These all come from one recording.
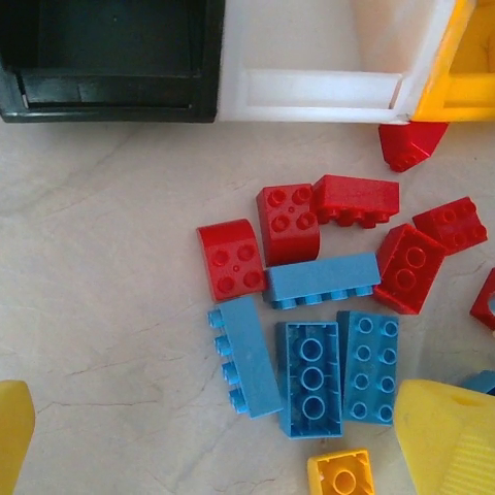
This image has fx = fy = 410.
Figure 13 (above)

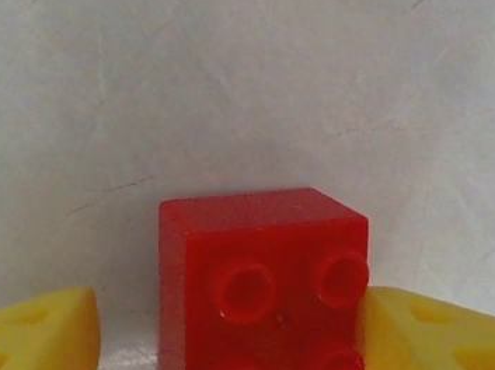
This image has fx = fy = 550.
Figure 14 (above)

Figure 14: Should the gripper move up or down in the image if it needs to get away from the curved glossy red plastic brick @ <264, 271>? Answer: down
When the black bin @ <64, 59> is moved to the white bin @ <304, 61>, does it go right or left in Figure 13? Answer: right
